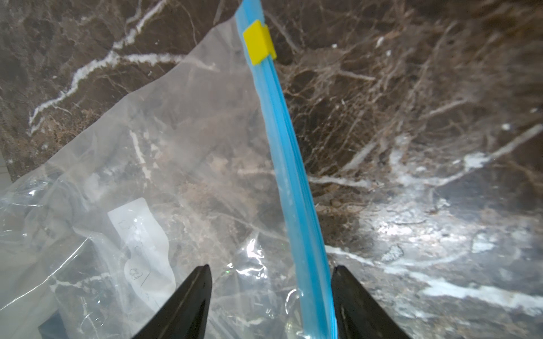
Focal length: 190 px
How do I reposition the tool tip sideways and up or down so it's aimed at the yellow slider seen at column 258, row 40?
5 mm to the left and 99 mm up, then it's aligned.

distance from camera to the yellow slider seen at column 258, row 40?
Close to 95 mm.

